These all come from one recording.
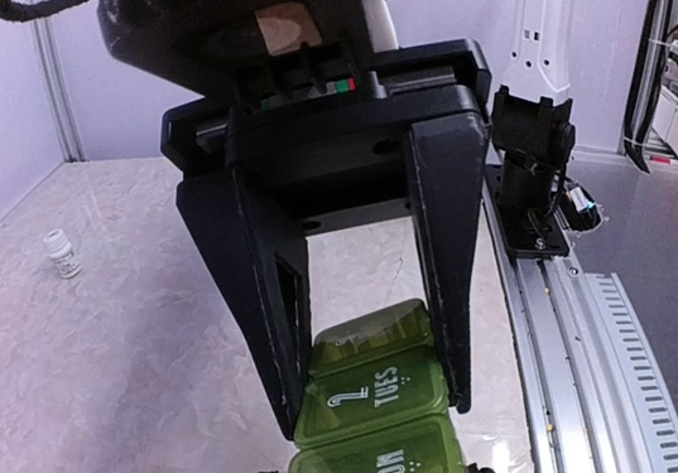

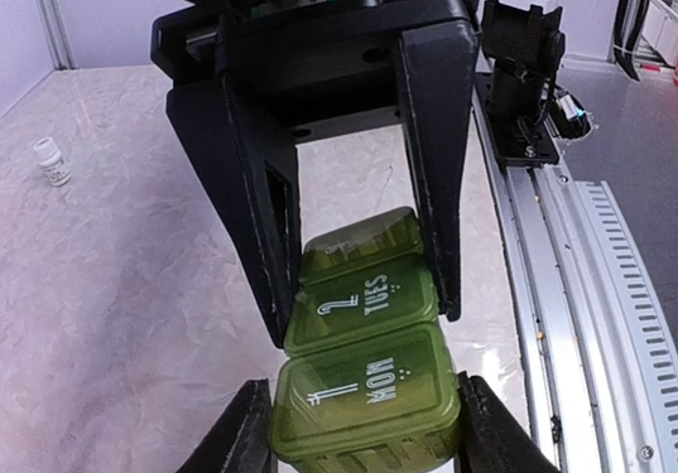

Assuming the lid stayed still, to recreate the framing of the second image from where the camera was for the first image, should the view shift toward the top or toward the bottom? toward the bottom
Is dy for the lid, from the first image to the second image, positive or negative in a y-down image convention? negative
